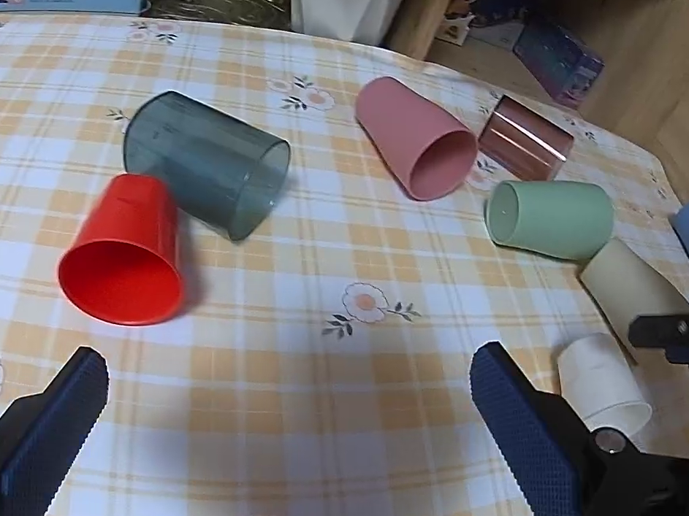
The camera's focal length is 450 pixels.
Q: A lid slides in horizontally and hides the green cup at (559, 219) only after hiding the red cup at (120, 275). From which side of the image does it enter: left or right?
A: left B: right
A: A
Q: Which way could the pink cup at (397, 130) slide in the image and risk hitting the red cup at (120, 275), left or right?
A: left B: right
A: A
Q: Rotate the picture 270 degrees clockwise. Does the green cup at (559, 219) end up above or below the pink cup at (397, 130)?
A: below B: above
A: B
